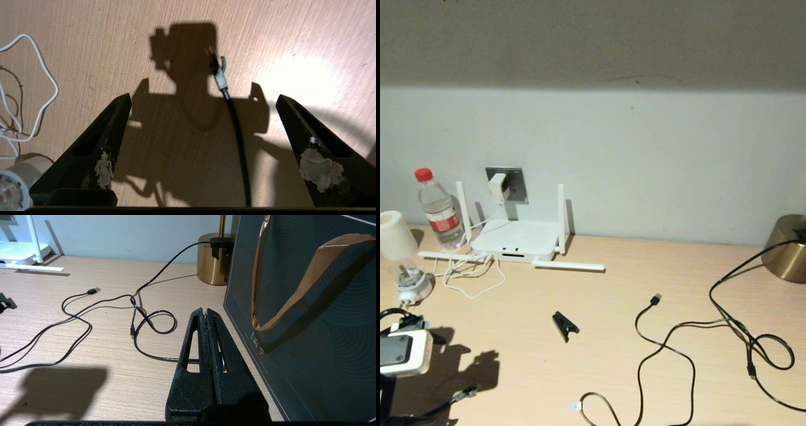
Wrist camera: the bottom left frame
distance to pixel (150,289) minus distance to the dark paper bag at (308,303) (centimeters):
31.8
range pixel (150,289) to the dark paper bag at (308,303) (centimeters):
40.3
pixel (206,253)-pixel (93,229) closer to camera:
pixel (206,253)
